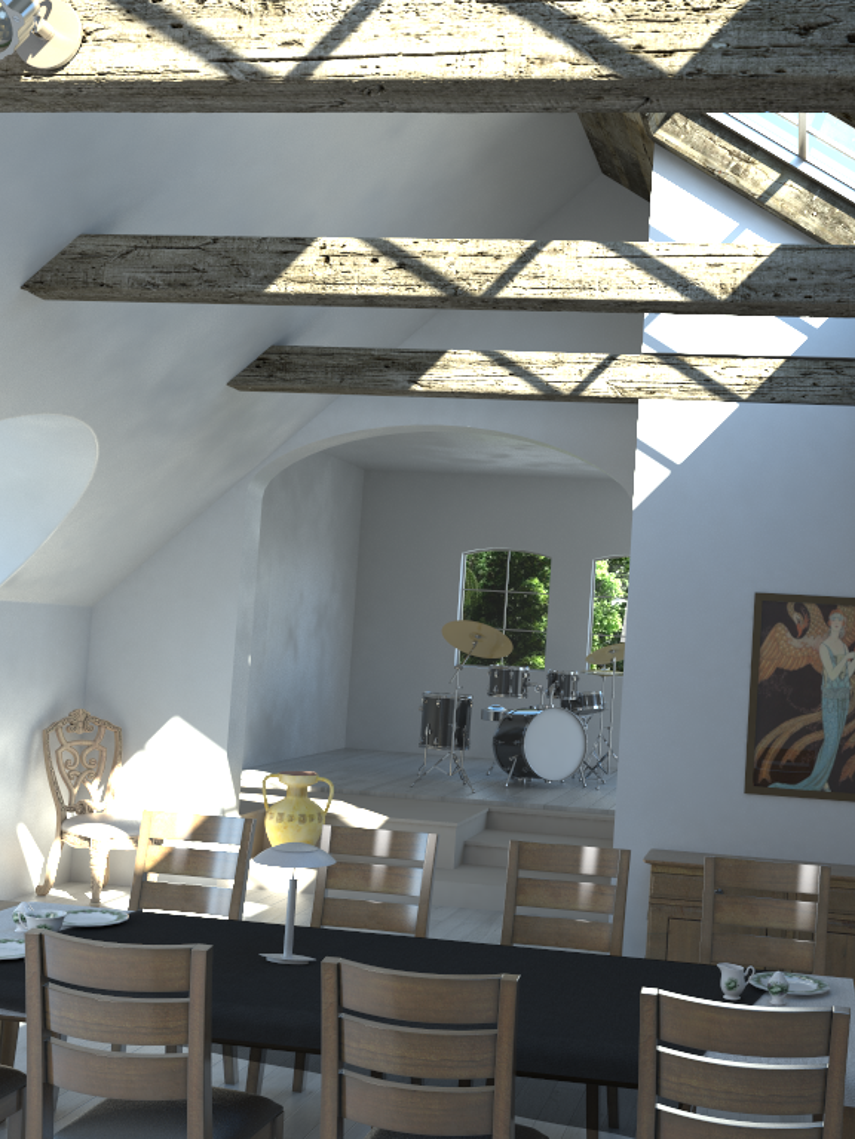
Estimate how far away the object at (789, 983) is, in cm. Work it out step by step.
Edges: (751, 983), (827, 984)
Physical span: about 23.7 cm
Span in the image = sqrt((827 - 751)^2 + (984 - 983)^2) = 76 px
Focal length: about 1320 px
Depth = focal length * physical span / span in the image = 1320 * 23.7 / 76 = 411.6 cm
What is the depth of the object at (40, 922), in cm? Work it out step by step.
Edges: (15, 919), (64, 919)
Physical span: about 15.4 cm
Span in the image = 64 - 15 = 49 px
Depth = focal length * physical span / span in the image = 1320 * 15.4 / 49 = 414.9 cm
